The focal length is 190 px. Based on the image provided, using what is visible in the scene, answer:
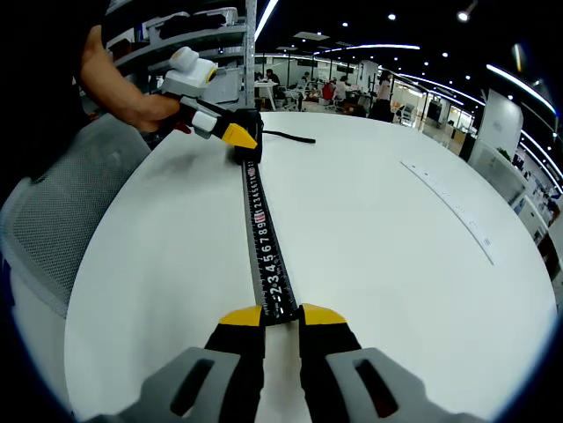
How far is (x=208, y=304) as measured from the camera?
0.12 metres

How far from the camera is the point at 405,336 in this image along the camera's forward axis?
0.10 meters

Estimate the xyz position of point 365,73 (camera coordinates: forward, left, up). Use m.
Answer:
(4.125, -2.516, 4.530)

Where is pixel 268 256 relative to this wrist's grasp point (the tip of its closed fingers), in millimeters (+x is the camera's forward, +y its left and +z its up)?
(23, 17, 31)

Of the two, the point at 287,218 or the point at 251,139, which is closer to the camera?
the point at 287,218

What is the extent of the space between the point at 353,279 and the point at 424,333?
8.8 centimetres

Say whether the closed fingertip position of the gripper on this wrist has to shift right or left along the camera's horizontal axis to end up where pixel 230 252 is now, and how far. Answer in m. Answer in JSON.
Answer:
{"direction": "left", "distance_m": 0.054}

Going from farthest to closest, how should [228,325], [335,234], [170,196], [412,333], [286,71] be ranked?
[286,71] → [170,196] → [335,234] → [412,333] → [228,325]

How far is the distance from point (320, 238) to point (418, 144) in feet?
2.00

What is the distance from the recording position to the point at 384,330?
0.366ft

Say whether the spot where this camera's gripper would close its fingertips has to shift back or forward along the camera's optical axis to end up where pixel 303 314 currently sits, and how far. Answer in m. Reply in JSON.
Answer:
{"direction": "back", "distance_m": 0.032}

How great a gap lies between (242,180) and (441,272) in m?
0.28

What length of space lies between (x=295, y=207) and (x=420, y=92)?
22.871ft

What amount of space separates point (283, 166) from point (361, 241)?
0.17 metres

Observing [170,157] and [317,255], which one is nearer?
[317,255]

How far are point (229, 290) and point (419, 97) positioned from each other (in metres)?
7.00

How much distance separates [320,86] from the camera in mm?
4629

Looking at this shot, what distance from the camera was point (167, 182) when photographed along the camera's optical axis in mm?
247

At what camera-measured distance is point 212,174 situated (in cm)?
26.4

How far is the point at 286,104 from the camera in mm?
4103

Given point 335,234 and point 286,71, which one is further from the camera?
point 286,71

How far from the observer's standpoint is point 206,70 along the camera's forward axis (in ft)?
0.61

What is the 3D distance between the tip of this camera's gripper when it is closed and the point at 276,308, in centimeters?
1.4

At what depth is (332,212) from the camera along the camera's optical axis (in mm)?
209

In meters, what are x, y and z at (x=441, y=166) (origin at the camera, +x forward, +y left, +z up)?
(0.380, -0.447, 0.147)

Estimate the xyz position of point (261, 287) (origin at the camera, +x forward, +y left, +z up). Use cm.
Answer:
(13.0, 1.7, -5.1)

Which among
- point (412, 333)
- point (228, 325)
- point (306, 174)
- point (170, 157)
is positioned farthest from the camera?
point (170, 157)
